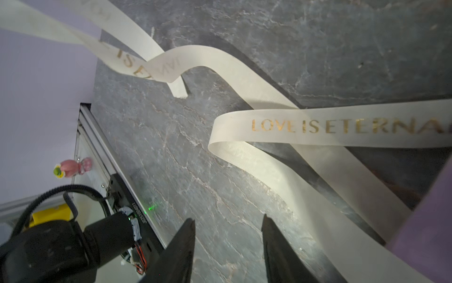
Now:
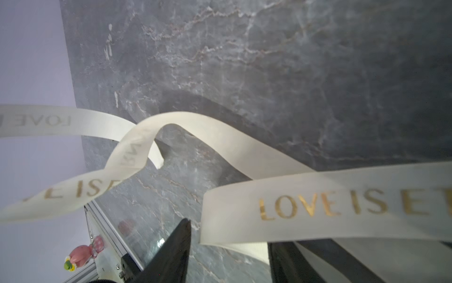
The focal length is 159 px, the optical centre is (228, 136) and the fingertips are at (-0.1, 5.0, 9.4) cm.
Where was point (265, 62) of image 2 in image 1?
[279, 30]
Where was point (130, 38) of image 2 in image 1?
out of view
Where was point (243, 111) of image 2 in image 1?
[256, 59]
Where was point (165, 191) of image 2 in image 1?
[177, 114]
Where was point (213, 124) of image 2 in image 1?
[234, 63]
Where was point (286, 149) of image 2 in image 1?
[276, 87]
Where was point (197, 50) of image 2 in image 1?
[236, 11]
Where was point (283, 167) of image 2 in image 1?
[271, 98]
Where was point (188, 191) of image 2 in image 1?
[198, 114]
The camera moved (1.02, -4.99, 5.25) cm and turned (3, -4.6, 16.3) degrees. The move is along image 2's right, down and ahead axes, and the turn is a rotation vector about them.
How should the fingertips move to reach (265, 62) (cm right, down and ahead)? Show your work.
In image 1: (279, 30)
Lens distortion: small, but non-square pixels can throw off triangulation
Estimated depth ~ 8.0 cm
Right of the camera ~ 1.8 cm
Down from the camera ~ -3.5 cm
From the fingertips = (right, down, depth) - fingertips = (1.8, -3.5, 8.0) - (-0.1, 5.0, 9.4) = (1.9, -8.5, -1.4) cm
If I closed now, would that point be between the fingertips? no
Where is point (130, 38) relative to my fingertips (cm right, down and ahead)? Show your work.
In image 1: out of view, so can't triangulate
Estimated depth ~ 14.5 cm
Right of the camera ~ -9.0 cm
Down from the camera ~ -8.3 cm
From the fingertips = (right, down, depth) - fingertips = (-9.0, -8.3, 14.5) - (-0.1, 5.0, 9.4) = (-8.9, -13.3, 5.1) cm
If I closed now, would that point be between the fingertips? no
